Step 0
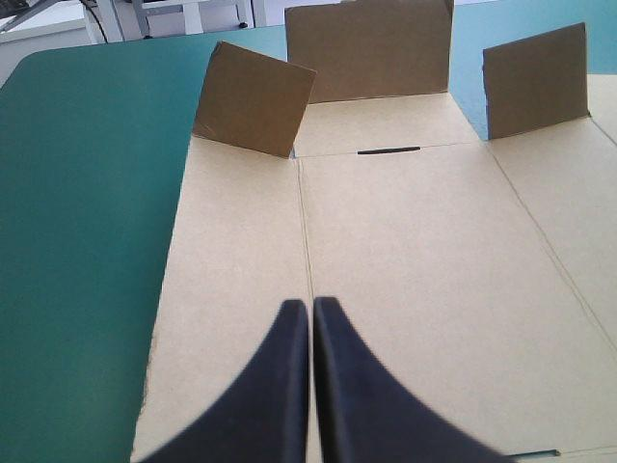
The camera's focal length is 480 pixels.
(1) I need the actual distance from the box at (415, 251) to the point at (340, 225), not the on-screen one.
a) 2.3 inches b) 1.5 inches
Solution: a
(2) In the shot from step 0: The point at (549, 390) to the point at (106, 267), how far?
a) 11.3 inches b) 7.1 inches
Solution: a
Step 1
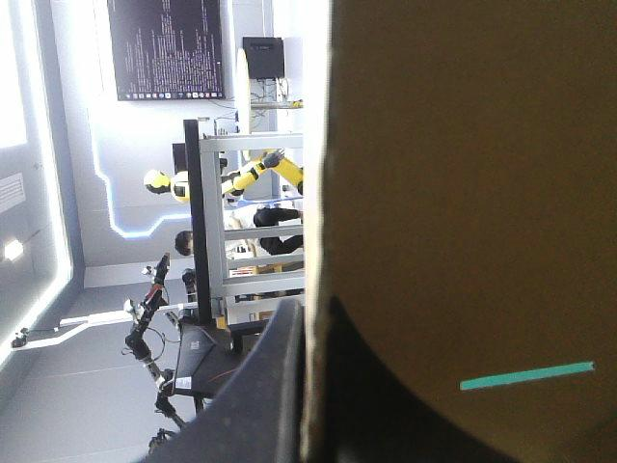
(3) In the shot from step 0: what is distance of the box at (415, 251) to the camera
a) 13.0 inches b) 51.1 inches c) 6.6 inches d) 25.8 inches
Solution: a
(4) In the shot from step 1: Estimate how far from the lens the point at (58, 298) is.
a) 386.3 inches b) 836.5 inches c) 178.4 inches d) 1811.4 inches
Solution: c
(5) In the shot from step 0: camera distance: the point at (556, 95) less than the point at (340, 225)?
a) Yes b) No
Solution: b
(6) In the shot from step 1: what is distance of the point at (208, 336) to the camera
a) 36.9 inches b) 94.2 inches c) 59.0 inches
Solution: c
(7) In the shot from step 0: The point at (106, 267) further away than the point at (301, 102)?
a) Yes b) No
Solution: b
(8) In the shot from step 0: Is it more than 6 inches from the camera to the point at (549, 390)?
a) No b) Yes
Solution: b
